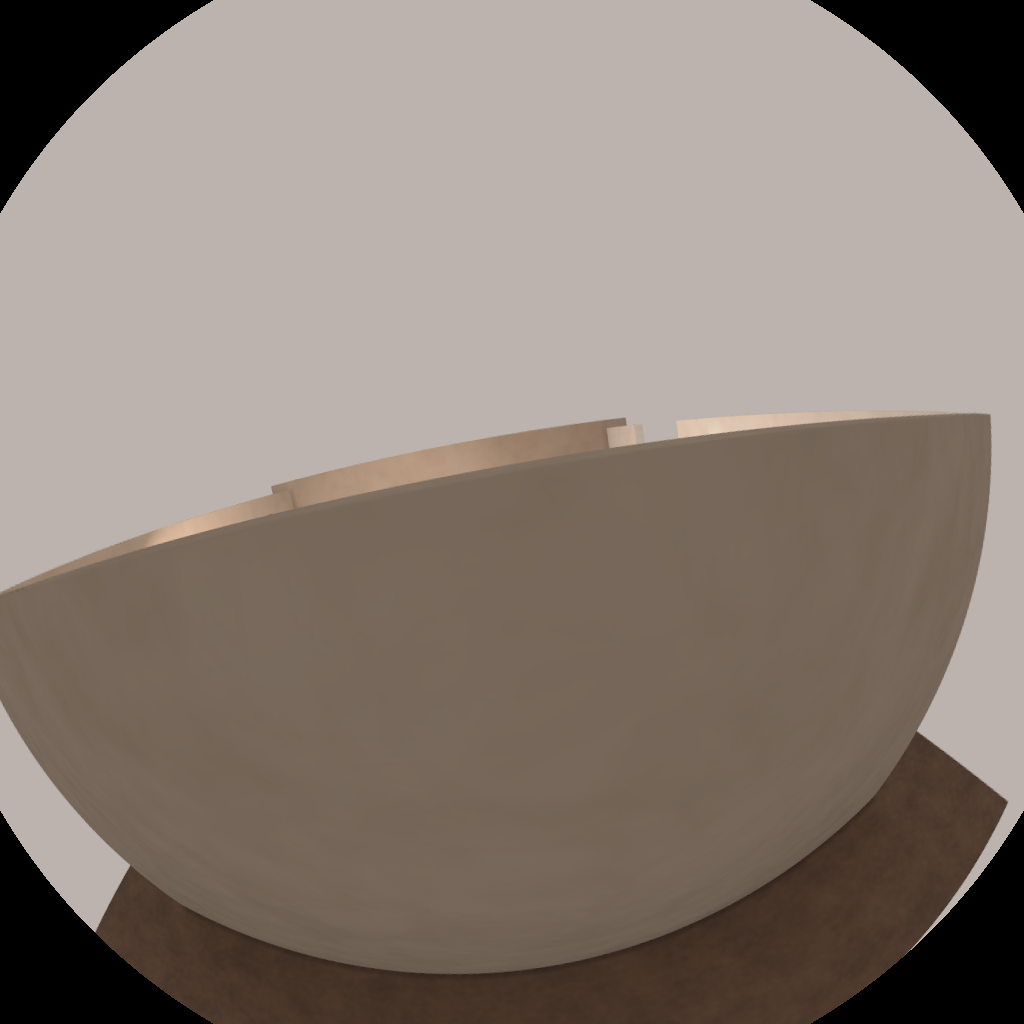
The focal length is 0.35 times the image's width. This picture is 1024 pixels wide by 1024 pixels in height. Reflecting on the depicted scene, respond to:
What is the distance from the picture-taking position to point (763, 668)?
308 millimetres

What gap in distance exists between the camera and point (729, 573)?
275 mm

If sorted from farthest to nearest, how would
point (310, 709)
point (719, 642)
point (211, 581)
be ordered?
1. point (719, 642)
2. point (310, 709)
3. point (211, 581)

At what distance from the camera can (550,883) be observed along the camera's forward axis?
36.3 centimetres

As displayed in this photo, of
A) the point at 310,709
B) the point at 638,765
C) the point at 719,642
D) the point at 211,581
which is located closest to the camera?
the point at 211,581

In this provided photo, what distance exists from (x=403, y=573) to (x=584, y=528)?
5.20 inches

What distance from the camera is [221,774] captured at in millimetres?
260

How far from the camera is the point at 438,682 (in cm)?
26.0

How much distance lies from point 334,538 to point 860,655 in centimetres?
74.4

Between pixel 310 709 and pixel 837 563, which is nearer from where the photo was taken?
pixel 310 709

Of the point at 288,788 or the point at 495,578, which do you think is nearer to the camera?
the point at 495,578

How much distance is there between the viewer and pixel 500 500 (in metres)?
0.24

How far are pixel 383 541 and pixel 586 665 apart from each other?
7.40 inches

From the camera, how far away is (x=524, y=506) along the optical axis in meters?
0.24

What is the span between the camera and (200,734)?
247mm

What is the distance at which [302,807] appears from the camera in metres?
0.28

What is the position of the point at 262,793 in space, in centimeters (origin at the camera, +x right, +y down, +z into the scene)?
(-31.4, 35.4, 27.0)

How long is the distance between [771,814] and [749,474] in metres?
0.81

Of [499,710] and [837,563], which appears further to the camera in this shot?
[837,563]

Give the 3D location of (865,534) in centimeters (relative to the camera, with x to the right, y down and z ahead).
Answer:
(46.0, 2.9, 30.2)

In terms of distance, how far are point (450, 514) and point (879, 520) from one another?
1.802 feet

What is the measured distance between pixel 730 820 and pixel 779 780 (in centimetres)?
11.7

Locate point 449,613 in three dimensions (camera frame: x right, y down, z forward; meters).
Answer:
(-0.046, 0.074, 0.250)
